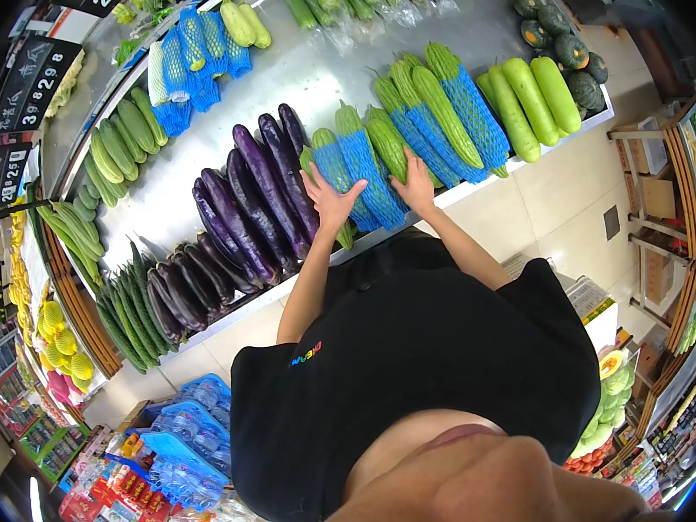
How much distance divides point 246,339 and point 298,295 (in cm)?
139.7

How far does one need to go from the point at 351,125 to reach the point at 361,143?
43 millimetres

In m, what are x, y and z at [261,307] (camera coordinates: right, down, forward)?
(-0.248, 0.132, 0.732)

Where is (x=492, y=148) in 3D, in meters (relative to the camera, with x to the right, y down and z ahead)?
(0.311, -0.244, 0.478)

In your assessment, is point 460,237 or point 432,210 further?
point 432,210

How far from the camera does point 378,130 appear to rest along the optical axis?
20.81 inches

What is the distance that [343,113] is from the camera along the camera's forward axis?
47.3cm

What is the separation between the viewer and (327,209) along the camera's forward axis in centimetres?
52.9

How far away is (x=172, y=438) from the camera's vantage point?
1303 mm

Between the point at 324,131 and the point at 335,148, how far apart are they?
0.147 feet

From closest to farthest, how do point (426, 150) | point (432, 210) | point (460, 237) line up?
point (460, 237) → point (432, 210) → point (426, 150)

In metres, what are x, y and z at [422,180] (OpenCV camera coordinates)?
(0.156, -0.169, 0.531)

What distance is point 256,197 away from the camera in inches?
23.17

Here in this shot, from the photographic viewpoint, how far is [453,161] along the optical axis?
54.4 cm

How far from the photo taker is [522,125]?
1.554 ft

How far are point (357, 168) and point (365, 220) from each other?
0.126 m

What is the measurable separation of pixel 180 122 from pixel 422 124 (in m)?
0.632

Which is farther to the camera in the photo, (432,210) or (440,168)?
(440,168)

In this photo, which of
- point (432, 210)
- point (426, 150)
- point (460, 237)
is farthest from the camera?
point (426, 150)

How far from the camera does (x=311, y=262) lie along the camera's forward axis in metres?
0.496

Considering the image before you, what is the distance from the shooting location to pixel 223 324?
2.570ft

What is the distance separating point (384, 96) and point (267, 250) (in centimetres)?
47.3
